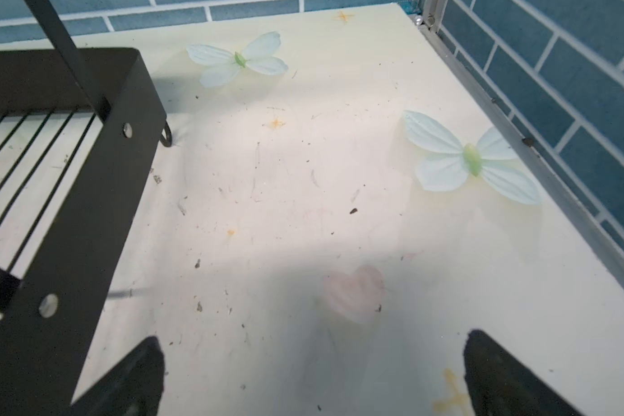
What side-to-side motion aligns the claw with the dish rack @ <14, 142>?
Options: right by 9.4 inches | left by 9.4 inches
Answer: left by 9.4 inches
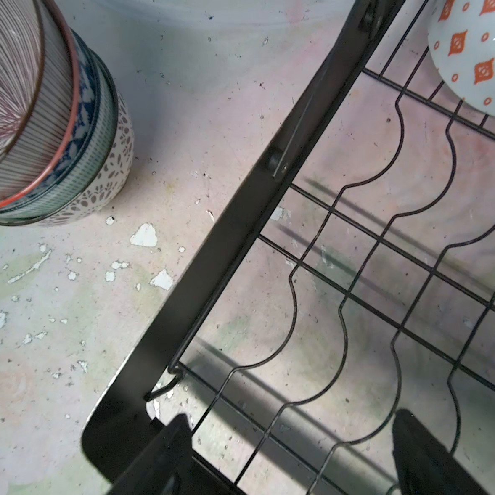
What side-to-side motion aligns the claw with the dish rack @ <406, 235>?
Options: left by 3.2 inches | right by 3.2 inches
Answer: right by 3.2 inches
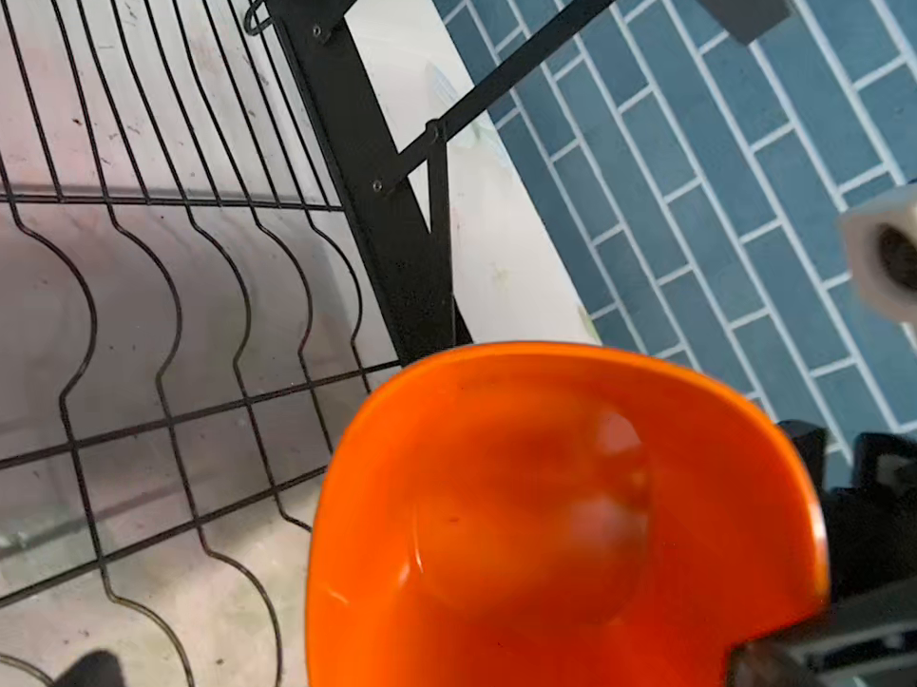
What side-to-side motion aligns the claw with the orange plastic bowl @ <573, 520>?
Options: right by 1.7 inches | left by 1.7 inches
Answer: right by 1.7 inches
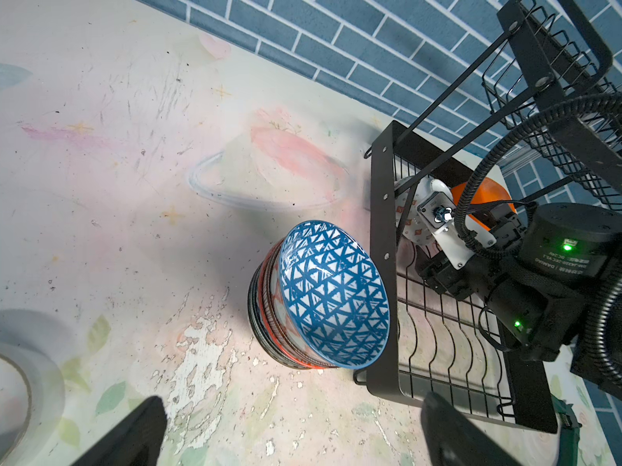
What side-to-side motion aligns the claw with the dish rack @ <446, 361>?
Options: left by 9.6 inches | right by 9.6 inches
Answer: right by 9.6 inches
